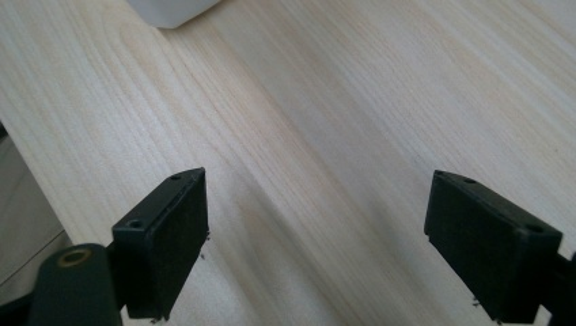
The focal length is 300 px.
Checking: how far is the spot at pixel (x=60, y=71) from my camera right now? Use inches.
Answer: Around 5.5 inches
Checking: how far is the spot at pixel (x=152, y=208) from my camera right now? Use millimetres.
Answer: Around 70 millimetres
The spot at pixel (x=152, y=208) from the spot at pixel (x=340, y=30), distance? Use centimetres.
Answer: Around 11.4 centimetres
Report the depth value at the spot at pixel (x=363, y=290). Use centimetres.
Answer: Around 11.8 centimetres
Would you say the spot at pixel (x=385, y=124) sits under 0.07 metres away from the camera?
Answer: No
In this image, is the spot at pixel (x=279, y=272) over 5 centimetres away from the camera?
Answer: Yes
